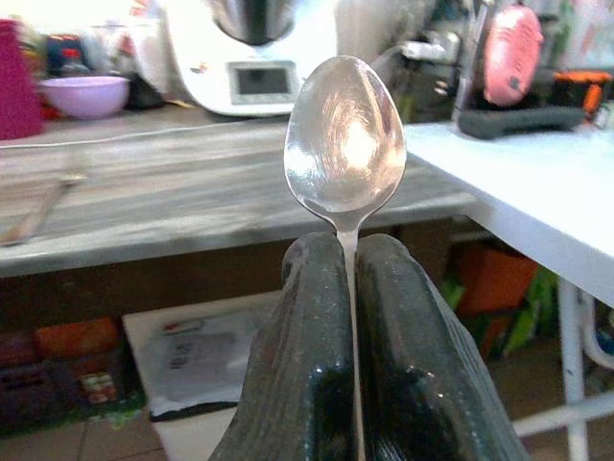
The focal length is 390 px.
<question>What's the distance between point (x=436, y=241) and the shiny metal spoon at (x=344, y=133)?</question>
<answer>31.9 centimeters</answer>
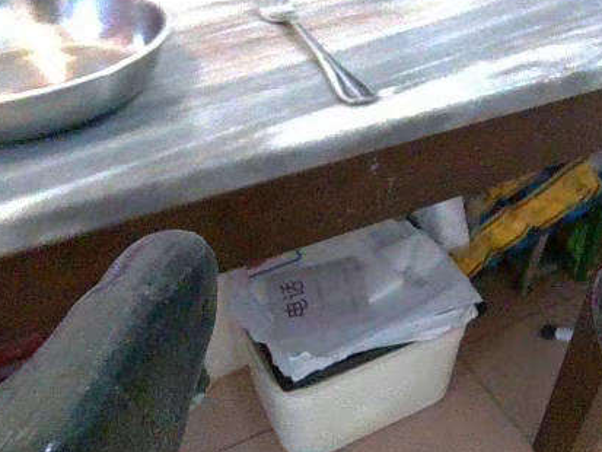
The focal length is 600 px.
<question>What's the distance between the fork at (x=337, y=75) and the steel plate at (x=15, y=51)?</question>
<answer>19.1 centimeters</answer>
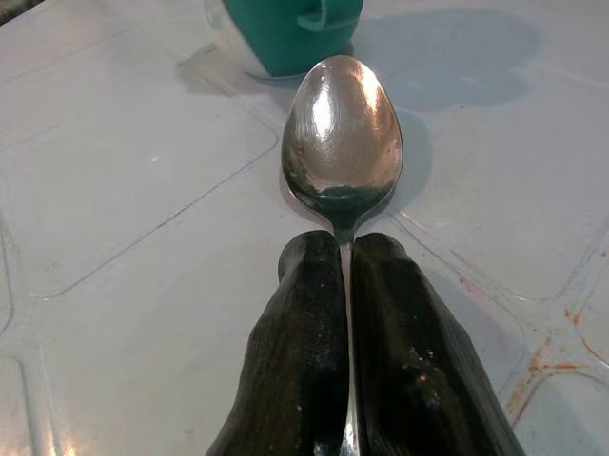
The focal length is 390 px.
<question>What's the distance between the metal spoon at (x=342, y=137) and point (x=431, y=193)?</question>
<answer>3.4 centimeters</answer>
